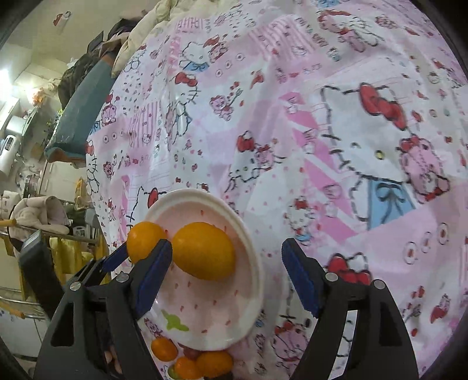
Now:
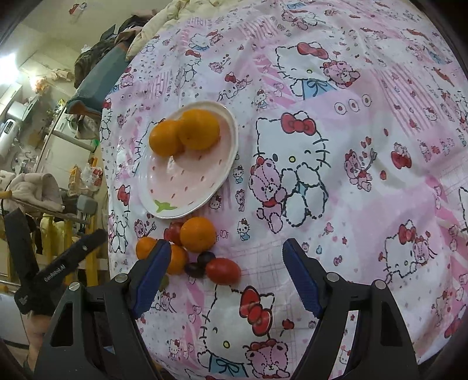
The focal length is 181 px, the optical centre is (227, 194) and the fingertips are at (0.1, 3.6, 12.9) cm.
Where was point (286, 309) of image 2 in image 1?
out of view
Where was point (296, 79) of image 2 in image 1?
[360, 174]
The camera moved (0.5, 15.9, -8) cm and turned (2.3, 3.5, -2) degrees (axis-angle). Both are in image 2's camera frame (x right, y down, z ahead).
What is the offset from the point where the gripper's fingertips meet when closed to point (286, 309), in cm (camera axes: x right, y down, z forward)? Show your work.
Same point in image 1: out of view, so can't triangulate
Depth by eye ≈ 13.4 cm
Right of the camera ≈ 5.4 cm
Down from the camera ≈ 10.5 cm
From the fingertips = (right, down, depth) - fingertips = (5.4, 10.5, 13.4) - (0.1, 3.6, 12.9) = (5.3, 6.9, 0.5) cm
Is that point where the fingertips would close? no
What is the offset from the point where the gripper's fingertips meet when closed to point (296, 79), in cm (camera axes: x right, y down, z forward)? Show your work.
Same point in image 1: (360, 174)
Lens distortion: too large to triangulate
Depth by eye ≈ 20.7 cm
Right of the camera ≈ 9.9 cm
Down from the camera ≈ -16.6 cm
From the fingertips = (right, down, depth) - fingertips = (9.9, -16.6, 20.7) - (0.1, 3.6, 12.9) = (9.8, -20.2, 7.8) cm
Is that point where the fingertips would close? no
